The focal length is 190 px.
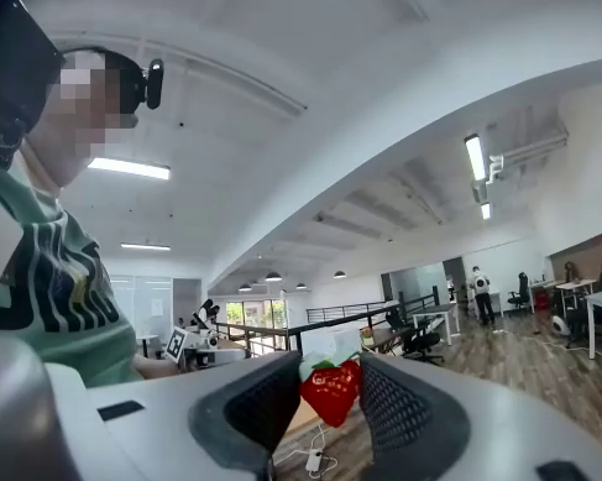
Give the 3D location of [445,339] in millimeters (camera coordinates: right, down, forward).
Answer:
(3241, 2207, 3075)

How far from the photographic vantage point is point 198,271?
18.508ft

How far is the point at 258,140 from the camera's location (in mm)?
2755

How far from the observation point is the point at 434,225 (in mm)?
5665

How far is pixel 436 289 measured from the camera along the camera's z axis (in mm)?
5313

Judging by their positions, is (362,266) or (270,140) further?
(362,266)

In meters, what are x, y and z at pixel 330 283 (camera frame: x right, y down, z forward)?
(1.124, 1.664, 6.982)

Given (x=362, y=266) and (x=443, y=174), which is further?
(x=362, y=266)

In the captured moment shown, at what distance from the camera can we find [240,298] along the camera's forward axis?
6783 mm

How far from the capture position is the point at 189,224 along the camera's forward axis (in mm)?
5080

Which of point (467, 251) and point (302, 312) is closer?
point (467, 251)

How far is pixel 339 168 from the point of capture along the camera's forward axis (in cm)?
144.2

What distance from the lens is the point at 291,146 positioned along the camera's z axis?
2219 millimetres

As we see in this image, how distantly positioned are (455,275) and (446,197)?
3341mm

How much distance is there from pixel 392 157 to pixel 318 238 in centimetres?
561.5

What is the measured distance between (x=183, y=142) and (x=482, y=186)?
4945 millimetres

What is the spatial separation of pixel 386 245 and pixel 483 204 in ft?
13.560
